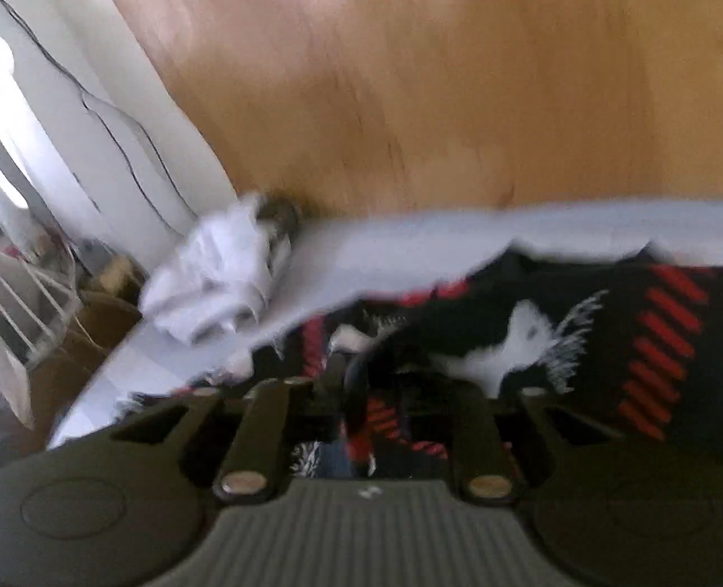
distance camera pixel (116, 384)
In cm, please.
47.8
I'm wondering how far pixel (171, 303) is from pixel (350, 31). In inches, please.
15.8
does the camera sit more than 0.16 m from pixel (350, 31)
Yep.
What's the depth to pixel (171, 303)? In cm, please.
51.3
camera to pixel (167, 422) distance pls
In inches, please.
3.0
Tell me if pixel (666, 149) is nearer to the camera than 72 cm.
Yep.
